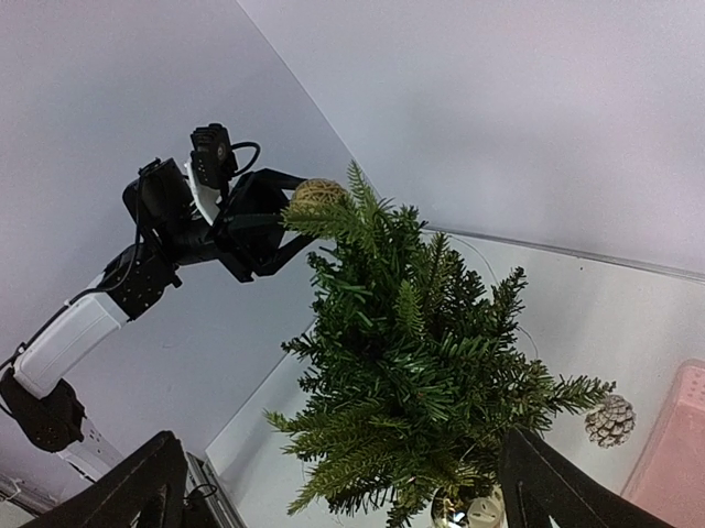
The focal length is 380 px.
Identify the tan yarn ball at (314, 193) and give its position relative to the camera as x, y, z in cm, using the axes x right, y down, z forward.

(-2.5, -6.0, 31.4)

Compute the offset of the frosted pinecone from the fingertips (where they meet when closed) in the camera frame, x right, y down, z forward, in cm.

(20.0, 6.7, 12.6)

